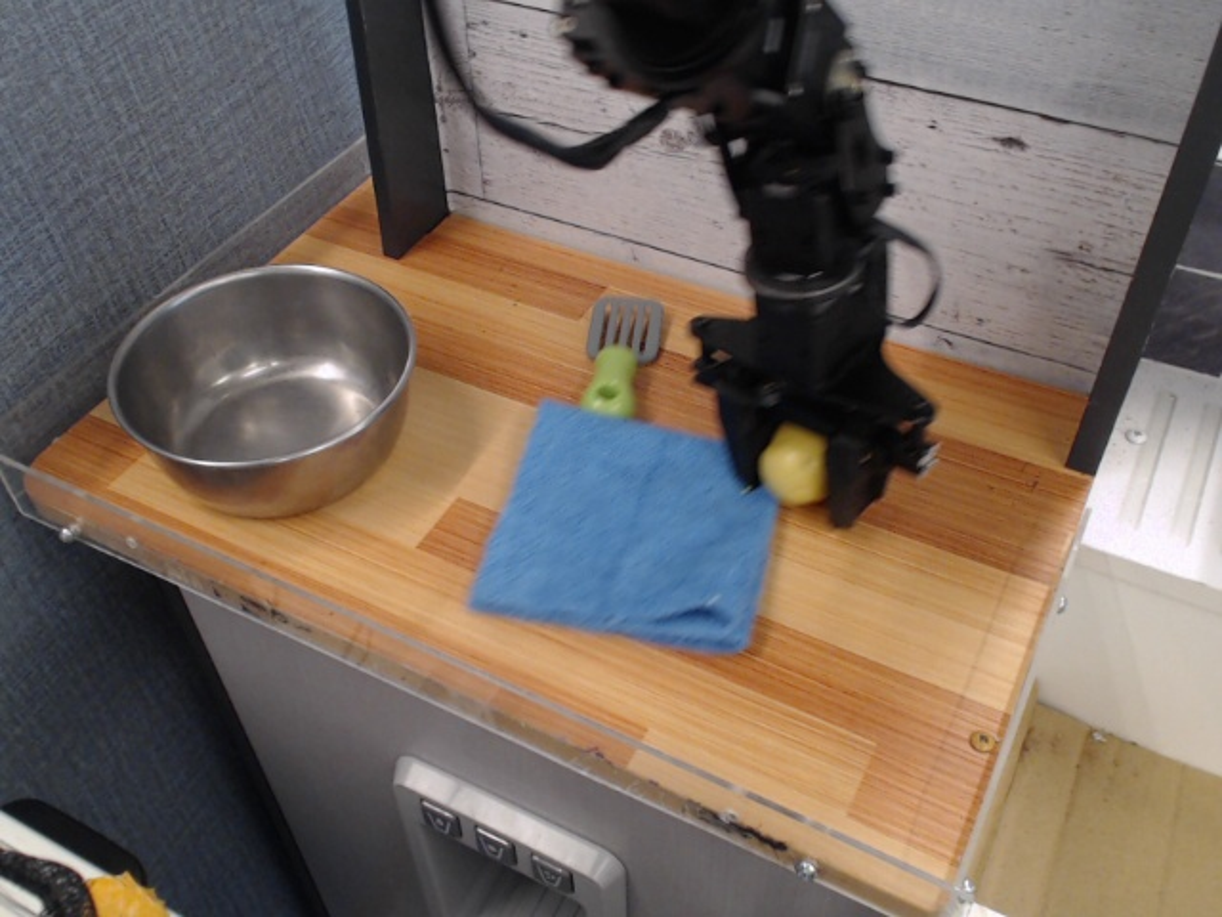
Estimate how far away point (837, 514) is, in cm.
44.4
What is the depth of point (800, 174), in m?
0.367
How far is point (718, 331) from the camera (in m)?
0.443
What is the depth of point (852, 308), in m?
0.403
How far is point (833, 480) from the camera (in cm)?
43.0
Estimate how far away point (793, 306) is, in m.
0.382
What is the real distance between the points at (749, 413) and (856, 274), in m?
0.083
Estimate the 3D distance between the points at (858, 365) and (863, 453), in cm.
3.2
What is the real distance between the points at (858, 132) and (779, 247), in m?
0.048
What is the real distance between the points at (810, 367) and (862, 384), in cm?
2.0
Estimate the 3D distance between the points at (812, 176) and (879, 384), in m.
0.082
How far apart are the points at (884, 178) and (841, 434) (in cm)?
9.2
